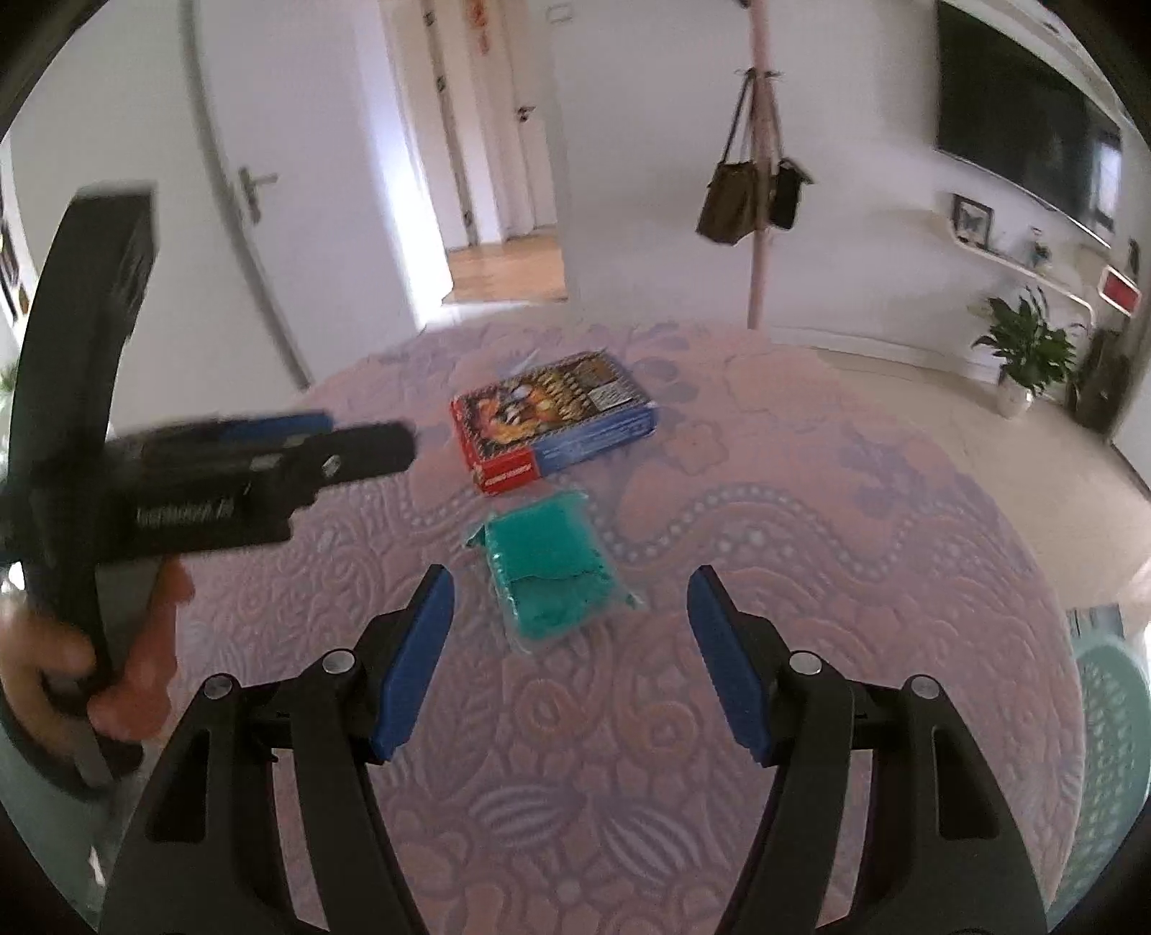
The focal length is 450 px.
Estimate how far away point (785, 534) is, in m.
0.163
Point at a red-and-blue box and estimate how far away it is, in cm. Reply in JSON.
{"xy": [551, 421], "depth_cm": 20.1}
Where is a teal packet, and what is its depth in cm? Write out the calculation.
Location: (551, 580)
Edge pixels: (495, 588), (599, 548)
Apparent size = √((599 - 495)² + (588 - 548)²) = 111 px
True size ≈ 3.9 cm
Distance = focal length × true size / apparent size = 450 × 3.9 / 111 = 15.8 cm
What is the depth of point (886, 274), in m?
1.201
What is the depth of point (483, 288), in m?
2.290
